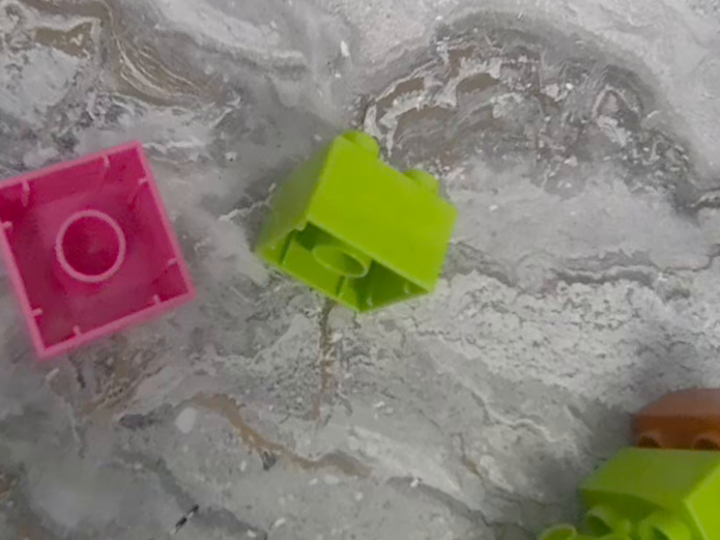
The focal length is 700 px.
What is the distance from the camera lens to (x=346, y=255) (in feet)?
0.528

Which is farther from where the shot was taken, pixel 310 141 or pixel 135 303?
pixel 310 141

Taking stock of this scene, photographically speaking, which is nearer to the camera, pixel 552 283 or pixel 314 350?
pixel 314 350

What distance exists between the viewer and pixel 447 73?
0.671 ft

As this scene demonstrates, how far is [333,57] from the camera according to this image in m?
0.187

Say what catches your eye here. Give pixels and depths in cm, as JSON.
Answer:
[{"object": "upturned pink brick", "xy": [89, 246], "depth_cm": 13.2}]

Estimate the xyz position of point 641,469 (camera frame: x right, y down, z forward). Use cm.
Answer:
(6.8, 4.7, 19.1)

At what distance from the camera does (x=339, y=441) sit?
16.7cm

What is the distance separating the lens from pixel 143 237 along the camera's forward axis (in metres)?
0.138

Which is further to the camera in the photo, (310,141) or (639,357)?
(639,357)

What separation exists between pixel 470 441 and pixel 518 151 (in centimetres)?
7.8

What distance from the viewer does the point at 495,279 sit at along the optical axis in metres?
0.198

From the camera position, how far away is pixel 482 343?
192mm

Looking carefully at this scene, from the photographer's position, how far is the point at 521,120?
214 mm

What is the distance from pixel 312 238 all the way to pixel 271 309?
0.020 meters

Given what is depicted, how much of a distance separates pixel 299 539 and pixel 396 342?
51 mm

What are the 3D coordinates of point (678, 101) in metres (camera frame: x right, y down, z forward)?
(0.097, -0.050, 0.246)

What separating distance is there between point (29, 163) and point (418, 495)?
117 mm
